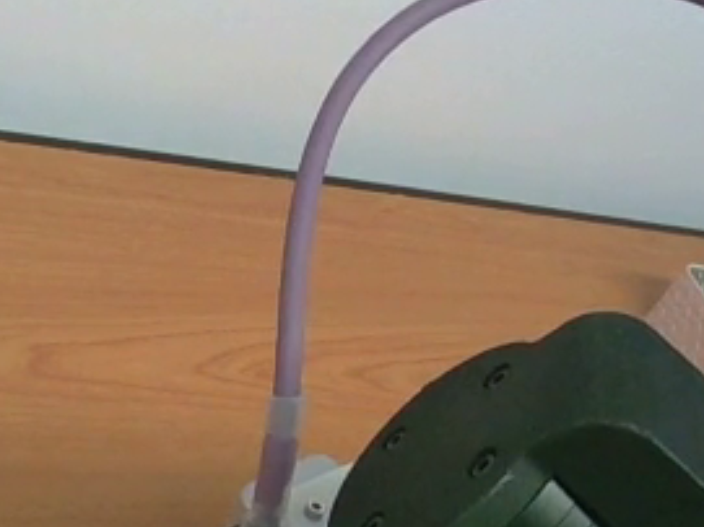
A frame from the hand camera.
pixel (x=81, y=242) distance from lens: 0.579 m
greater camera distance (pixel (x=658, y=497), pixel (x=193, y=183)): Pixel (x=193, y=183)
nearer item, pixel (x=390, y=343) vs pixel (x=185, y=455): Pixel (x=185, y=455)
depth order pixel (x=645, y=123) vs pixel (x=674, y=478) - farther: Pixel (x=645, y=123)
